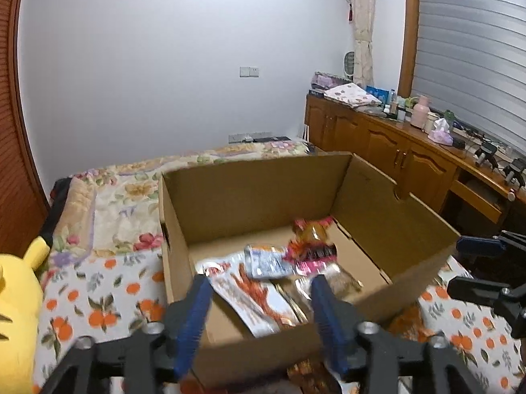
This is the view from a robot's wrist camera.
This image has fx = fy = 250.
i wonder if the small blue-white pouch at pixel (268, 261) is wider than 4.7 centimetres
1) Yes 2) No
1)
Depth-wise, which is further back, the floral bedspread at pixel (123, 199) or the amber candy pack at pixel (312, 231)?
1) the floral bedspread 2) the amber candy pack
1)
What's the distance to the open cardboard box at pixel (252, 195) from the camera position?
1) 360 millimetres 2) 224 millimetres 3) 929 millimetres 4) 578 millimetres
1)
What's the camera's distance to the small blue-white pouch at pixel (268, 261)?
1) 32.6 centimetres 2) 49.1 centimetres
1)
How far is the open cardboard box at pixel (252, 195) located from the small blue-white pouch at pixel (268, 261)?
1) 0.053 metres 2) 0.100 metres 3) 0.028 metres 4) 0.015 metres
2)
